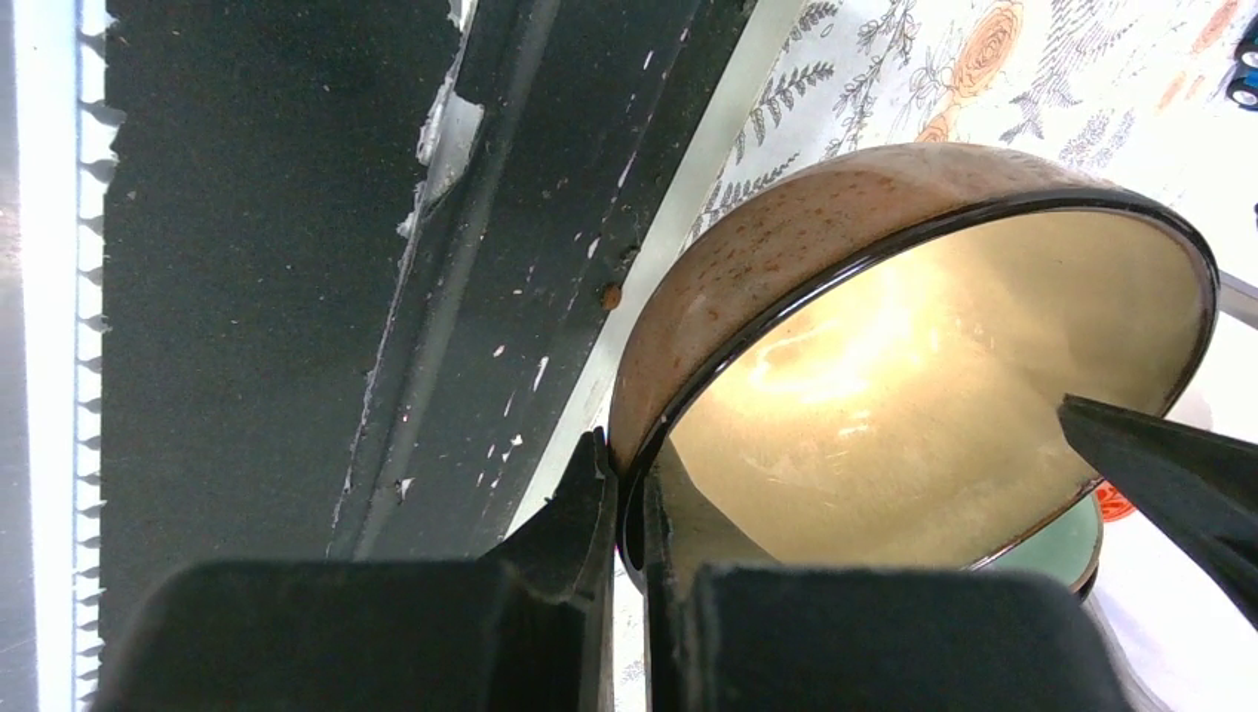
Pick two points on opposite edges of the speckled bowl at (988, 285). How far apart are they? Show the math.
Physical size ≈ 12.3 cm
Edges: (623, 357), (1201, 354)
Size in the image = √((1201 - 623)² + (357 - 354)²) = 578 px
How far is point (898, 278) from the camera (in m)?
0.162
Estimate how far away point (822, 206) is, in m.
0.108
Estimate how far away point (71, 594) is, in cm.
16.4
